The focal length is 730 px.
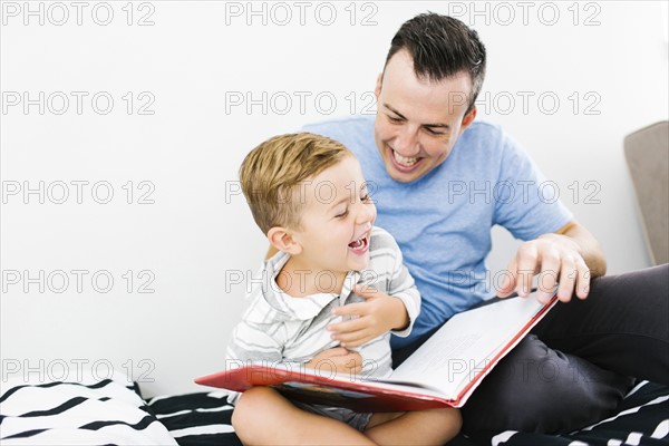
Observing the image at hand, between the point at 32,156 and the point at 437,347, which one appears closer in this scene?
the point at 437,347

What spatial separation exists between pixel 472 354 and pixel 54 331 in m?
1.01

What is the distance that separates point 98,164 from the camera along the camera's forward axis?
1.61 meters

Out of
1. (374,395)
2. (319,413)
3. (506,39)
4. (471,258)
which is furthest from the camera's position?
(506,39)

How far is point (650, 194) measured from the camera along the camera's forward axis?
5.79 feet

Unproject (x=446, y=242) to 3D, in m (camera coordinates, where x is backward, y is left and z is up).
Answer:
(-1.46, -0.22, -0.04)

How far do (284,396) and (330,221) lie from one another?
0.29 m

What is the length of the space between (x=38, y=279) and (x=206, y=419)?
0.52 metres

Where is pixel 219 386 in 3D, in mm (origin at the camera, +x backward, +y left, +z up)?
(-1070, 169, -239)

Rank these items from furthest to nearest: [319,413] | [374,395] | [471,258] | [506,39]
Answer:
1. [506,39]
2. [471,258]
3. [319,413]
4. [374,395]

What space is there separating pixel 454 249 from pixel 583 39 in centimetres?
75

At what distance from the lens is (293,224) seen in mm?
1183

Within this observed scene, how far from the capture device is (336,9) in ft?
5.57

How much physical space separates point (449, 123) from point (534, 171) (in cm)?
26

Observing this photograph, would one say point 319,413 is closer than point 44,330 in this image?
Yes

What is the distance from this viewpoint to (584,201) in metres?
1.90

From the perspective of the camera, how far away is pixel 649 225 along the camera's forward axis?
1795 millimetres

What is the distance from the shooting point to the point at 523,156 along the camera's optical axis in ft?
4.93

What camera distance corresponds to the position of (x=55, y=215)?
160 cm

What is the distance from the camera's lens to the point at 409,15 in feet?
5.69

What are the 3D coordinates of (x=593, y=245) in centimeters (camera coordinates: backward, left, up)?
(-137, -49, -4)

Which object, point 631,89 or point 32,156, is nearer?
point 32,156

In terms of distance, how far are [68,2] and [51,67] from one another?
0.47 ft
